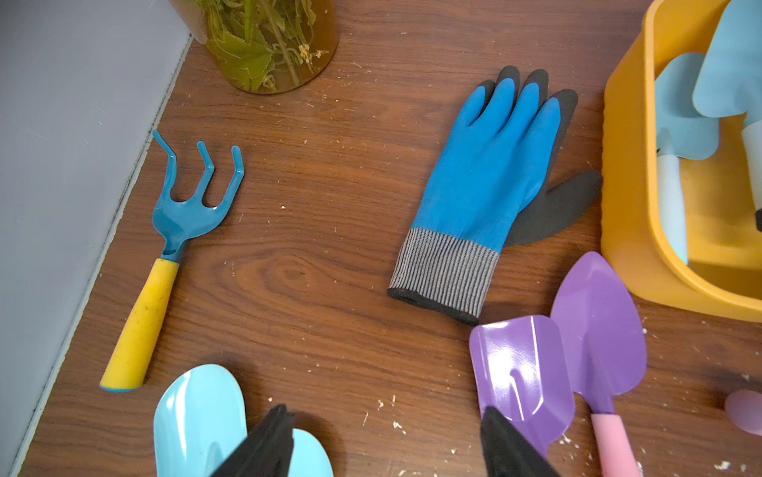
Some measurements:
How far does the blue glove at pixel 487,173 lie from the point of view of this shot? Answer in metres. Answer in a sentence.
It's roughly 0.241 m from the lens.

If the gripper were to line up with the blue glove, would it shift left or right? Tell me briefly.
Hmm, right.

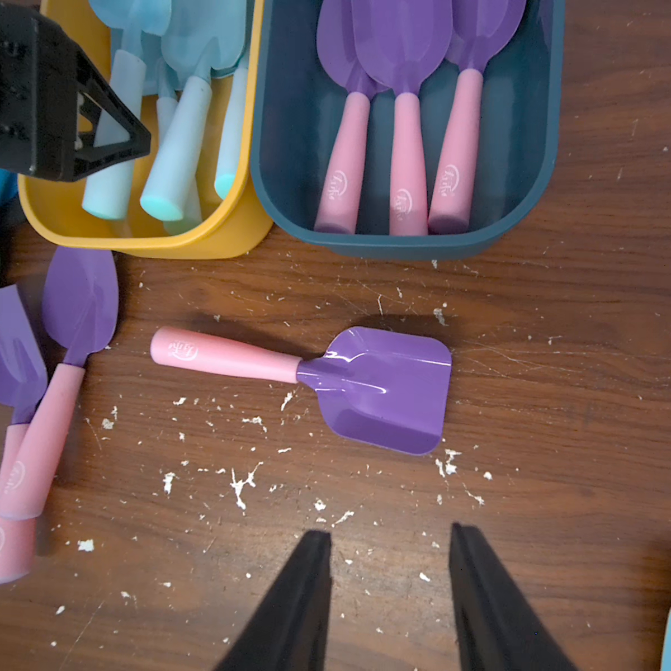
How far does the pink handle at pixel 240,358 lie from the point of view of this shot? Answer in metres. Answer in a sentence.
It's roughly 0.262 m from the lens.

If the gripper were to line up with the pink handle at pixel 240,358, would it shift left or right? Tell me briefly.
Hmm, left.

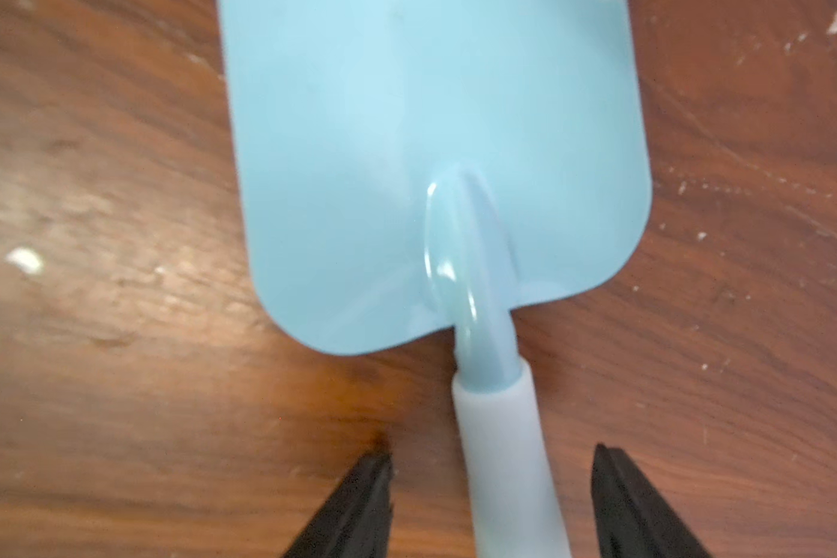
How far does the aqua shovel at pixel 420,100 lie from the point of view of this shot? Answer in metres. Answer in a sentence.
It's roughly 0.068 m from the lens.

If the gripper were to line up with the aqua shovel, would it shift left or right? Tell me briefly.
Hmm, left.

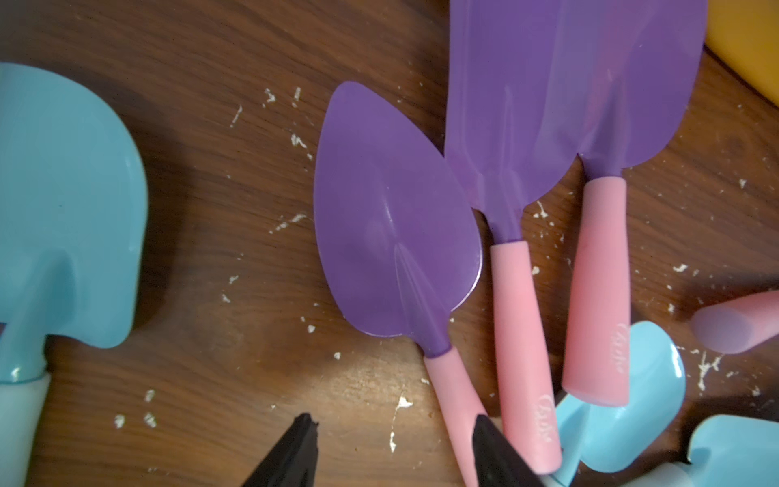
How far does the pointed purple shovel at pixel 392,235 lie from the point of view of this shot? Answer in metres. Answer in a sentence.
It's roughly 0.124 m from the lens.

